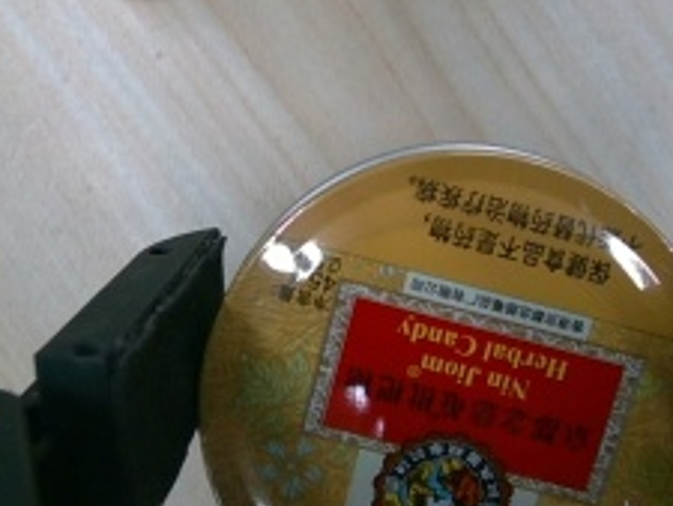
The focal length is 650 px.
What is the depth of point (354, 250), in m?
0.073
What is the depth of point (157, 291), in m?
0.074
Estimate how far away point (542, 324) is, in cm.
7.3
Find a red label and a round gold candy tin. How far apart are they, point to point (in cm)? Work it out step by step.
Red label: at (435, 375), depth ≈ 7.3 cm
Round gold candy tin: at (462, 432), depth ≈ 7.4 cm
Difference across the image ≈ 0.7 cm
Depth difference = 7.4 - 7.3 = 0.1 cm
Straight-line distance = √(difference across the image² + depth difference²) = √(0.7² + 0.1²) = 0.7 cm
